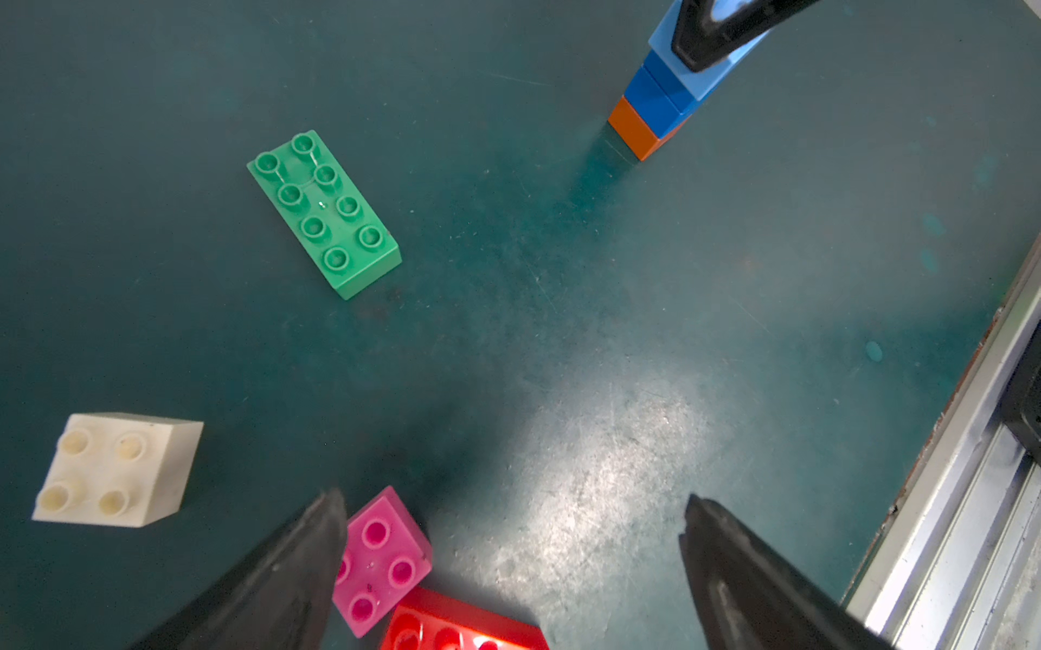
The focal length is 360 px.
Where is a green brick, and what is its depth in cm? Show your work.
Position in the image: (327, 213)
Edge pixels: (280, 146), (375, 280)
Size in pixels = sqrt((375 - 280)^2 + (280 - 146)^2) = 164 px
Real size: about 6.7 cm
Distance from the camera = focal length * real size / size in pixels = 360 * 6.7 / 164 = 14.7 cm
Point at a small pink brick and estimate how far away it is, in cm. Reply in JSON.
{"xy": [388, 553], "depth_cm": 13.2}
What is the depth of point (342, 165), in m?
0.176
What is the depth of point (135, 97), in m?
0.163
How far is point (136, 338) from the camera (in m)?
0.145
